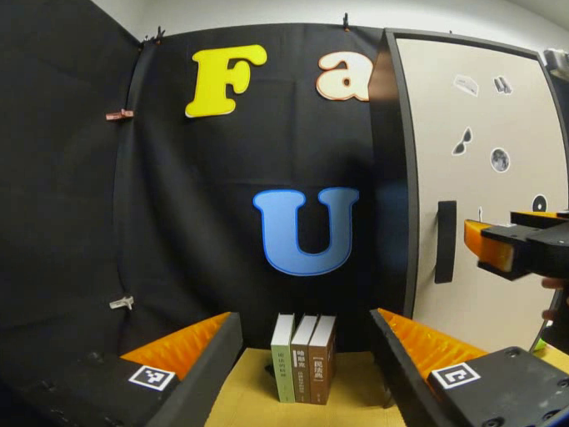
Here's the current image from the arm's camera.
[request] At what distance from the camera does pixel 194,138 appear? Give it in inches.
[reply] Roughly 30.6 inches.
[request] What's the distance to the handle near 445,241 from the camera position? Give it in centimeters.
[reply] Close to 33.6 centimeters.
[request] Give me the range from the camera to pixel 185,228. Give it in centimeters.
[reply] Somewhere near 77.8 centimeters.
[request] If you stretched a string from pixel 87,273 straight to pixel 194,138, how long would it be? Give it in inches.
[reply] Roughly 22.6 inches.
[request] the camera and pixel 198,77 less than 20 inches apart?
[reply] no
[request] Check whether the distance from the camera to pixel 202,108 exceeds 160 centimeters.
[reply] no
